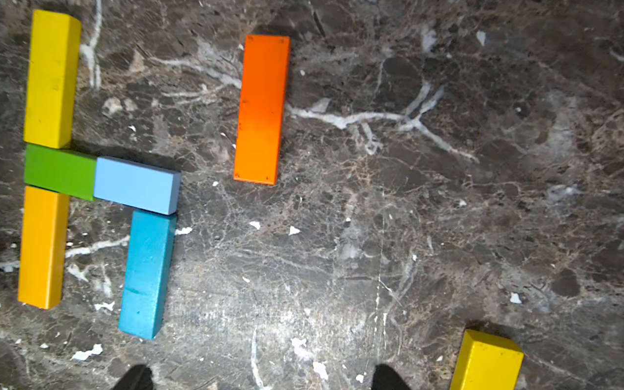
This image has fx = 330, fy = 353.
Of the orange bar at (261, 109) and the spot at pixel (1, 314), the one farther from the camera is the spot at pixel (1, 314).
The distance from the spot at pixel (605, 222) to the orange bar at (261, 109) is 223 millimetres.
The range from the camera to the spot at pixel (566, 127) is 230 millimetres.
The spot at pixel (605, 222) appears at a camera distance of 237 millimetres.
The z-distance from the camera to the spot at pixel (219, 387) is 256 millimetres.
